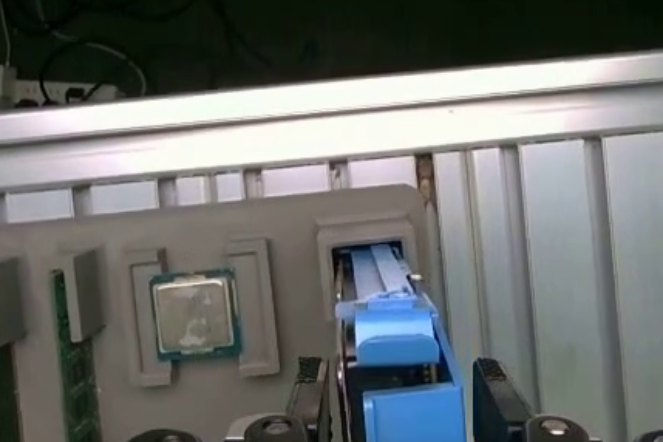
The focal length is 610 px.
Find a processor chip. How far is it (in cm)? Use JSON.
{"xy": [192, 316], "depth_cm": 26.2}
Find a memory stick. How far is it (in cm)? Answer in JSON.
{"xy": [65, 373], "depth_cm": 24.8}
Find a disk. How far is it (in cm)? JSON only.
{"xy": [404, 431], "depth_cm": 12.4}
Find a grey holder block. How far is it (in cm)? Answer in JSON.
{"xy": [104, 234], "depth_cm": 27.2}
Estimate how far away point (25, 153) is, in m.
0.282
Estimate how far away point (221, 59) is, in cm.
111.7
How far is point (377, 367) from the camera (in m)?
0.128
